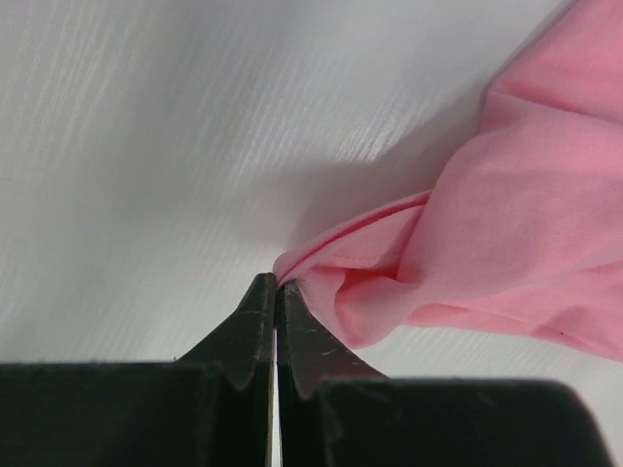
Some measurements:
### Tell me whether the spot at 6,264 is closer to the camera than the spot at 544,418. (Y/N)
N

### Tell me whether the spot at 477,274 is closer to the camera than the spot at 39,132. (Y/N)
N

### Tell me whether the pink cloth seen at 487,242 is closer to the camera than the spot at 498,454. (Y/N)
N

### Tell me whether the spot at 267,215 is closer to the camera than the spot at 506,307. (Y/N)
Y

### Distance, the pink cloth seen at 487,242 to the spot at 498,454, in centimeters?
15.4

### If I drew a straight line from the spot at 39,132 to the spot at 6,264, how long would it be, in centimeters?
5.5

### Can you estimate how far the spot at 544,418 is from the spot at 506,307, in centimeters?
18.6

